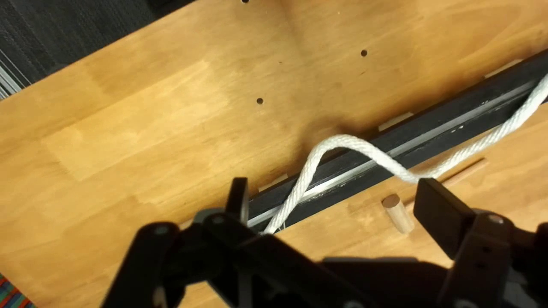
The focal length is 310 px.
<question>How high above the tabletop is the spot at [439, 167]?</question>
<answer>Its height is 2.3 centimeters.</answer>
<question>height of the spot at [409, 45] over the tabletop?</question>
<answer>It's 0.0 centimeters up.</answer>
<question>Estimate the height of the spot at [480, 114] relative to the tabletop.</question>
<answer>It's 5.1 centimeters up.</answer>
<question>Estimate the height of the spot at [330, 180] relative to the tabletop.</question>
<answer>It's 5.6 centimeters up.</answer>
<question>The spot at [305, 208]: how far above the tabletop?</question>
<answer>It's 5.8 centimeters up.</answer>
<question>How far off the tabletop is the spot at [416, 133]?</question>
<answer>It's 5.4 centimeters up.</answer>
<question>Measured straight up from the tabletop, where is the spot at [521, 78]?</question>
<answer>It's 5.3 centimeters up.</answer>
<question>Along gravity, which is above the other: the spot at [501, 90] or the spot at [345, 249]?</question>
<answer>It's the spot at [501, 90].</answer>
